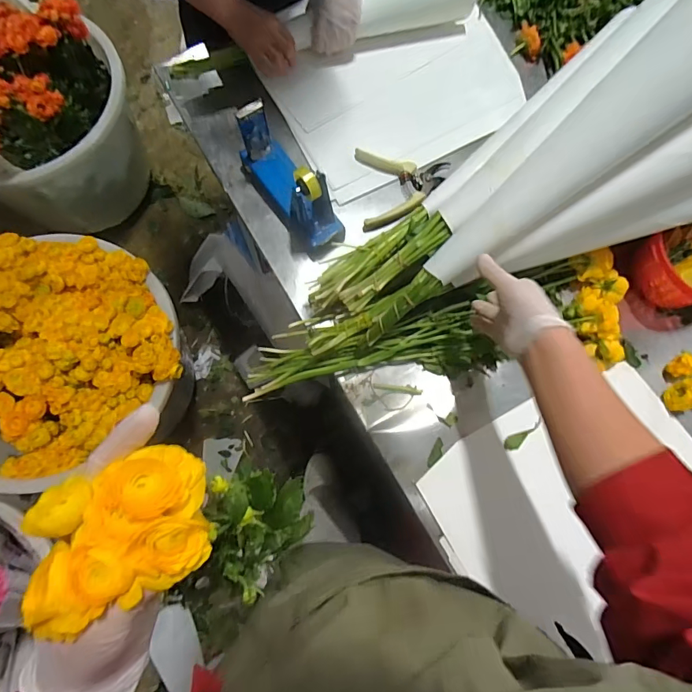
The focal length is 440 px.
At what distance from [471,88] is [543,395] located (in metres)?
0.63

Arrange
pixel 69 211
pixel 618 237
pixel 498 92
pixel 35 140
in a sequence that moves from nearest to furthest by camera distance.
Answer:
1. pixel 618 237
2. pixel 498 92
3. pixel 35 140
4. pixel 69 211

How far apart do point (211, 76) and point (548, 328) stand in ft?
2.43

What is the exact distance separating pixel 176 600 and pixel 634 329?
4.414ft

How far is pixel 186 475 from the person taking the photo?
0.777ft

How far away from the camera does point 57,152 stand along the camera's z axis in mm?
1205

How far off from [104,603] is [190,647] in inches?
49.49

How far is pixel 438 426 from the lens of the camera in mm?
625

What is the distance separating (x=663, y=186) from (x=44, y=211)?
1.53m

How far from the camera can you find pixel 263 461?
4.416 feet

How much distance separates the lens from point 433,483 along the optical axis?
23.81 inches

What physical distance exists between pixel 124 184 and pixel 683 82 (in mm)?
1403

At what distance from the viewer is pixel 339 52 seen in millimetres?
756

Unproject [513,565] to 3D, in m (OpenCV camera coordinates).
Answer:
(0.217, 0.286, 0.568)

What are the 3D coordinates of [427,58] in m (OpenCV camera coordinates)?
(0.148, -0.521, 0.790)

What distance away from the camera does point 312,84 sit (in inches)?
29.91

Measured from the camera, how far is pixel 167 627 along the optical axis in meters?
1.19

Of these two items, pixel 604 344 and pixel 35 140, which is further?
pixel 35 140

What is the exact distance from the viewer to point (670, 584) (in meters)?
0.28

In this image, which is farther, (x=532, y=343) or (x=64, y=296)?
(x=64, y=296)

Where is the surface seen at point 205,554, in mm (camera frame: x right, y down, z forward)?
(-75, 111, 233)

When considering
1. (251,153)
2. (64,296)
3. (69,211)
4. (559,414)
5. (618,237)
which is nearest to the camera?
(559,414)

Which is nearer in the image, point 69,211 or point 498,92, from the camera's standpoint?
point 498,92
